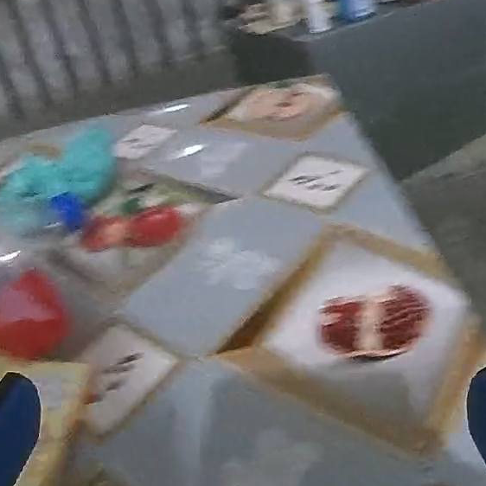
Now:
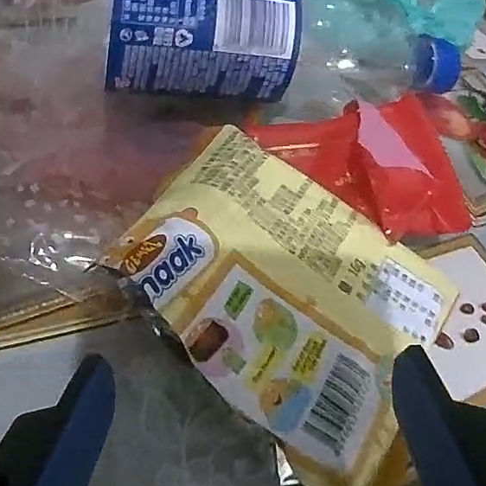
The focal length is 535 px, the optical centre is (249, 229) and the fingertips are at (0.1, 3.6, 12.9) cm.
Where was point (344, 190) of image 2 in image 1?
[2, 351]
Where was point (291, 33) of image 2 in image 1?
out of view
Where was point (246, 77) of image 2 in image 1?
out of view
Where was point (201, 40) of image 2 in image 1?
out of view
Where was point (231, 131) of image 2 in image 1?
out of view
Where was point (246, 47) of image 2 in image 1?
out of view
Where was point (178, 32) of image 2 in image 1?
out of view
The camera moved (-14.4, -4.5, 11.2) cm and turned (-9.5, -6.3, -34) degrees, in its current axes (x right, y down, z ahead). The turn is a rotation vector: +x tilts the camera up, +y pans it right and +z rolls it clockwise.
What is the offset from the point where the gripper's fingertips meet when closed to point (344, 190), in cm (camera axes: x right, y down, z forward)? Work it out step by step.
In image 1: (2, 351)
Lens distortion: too large to triangulate
Depth by eye: about 18.2 cm
Right of the camera = (x - centre x) * depth / focal length = (344 - 249) * 18.2 / 535 = 3.2 cm
Down from the camera = (y - centre y) * depth / focal length = (190 - 229) * 18.2 / 535 = -1.3 cm
Offset = (right, down, depth) - fingertips = (3.2, -1.3, 18.2) - (0.1, 3.6, 12.9) = (3.1, -4.9, 5.3) cm
If I closed now, would that point be between the fingertips? no
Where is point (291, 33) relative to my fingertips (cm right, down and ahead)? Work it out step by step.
In image 1: out of view, so can't triangulate
Depth by eye: about 20.7 cm
Right of the camera: about 1.7 cm
Down from the camera: about -8.0 cm
Offset = (right, down, depth) - fingertips = (1.7, -8.0, 20.7) - (0.1, 3.6, 12.9) = (1.6, -11.6, 7.8) cm
If I closed now, would that point be between the fingertips? no
